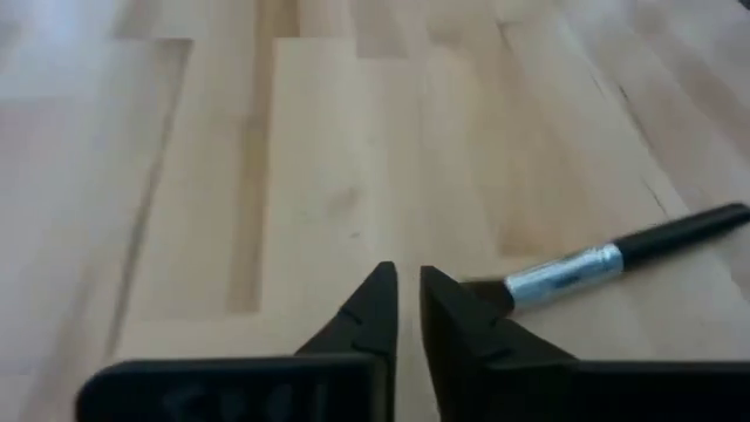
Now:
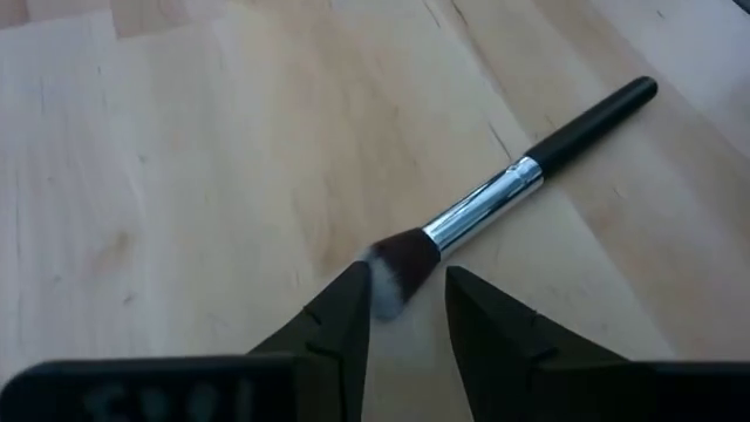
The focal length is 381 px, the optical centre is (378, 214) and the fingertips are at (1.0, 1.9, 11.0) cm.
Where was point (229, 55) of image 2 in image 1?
[437, 85]
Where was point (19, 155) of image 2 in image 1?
[288, 123]
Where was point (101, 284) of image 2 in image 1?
[336, 220]
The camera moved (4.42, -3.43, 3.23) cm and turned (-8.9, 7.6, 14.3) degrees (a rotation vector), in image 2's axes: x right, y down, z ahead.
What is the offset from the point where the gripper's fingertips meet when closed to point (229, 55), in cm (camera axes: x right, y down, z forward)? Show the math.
Match in image 1: (437, 85)
Lens distortion: small
Corrected for the turn = (437, 85) rotated by (8.9, -7.6, -14.3) degrees = (345, 11)
Parallax in x = 345 - 229 = 116 px
Pixels from centre = 345 - 378 = -33 px
Depth = (focal length * move right - pixels from centre * move ahead) / parallax = (381 * 4.42 - (-33) * 3.23) / 116 = (1684.02 - (-106.59)) / 116 = 1790.61 / 116 = 15.4 cm
Right of the camera = (x - centre x) * depth / focal length = (229 - 378) * 15.4 / 381 = -6.0 cm
Down from the camera = (y - centre y) * depth / focal length = (55 - 214) * 15.4 / 381 = -6.4 cm
From the fingertips = (right, down, depth) - fingertips = (-6.0, -6.4, 15.4) - (1.0, 1.9, 11.0) = (-7.0, -8.3, 4.4) cm
Would the fingertips close on that exact spot? no
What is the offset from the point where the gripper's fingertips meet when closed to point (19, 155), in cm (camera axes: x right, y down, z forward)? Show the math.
Match in image 1: (288, 123)
Lens distortion: small
Corrected for the turn = (288, 123) rotated by (8.9, -7.6, -14.3) degrees = (197, 87)
Parallax in x = 197 - 19 = 178 px
Pixels from centre = 197 - 378 = -181 px
Depth = (focal length * move right - pixels from centre * move ahead) / parallax = (381 * 4.42 - (-181) * 3.23) / 178 = (1684.02 - (-584.63)) / 178 = 2268.65 / 178 = 12.7 cm
Right of the camera = (x - centre x) * depth / focal length = (19 - 378) * 12.7 / 381 = -12.0 cm
Down from the camera = (y - centre y) * depth / focal length = (155 - 214) * 12.7 / 381 = -2.0 cm
From the fingertips = (right, down, depth) - fingertips = (-12.0, -2.0, 12.7) - (1.0, 1.9, 11.0) = (-13.0, -3.9, 1.7) cm
Would the fingertips close on that exact spot? no
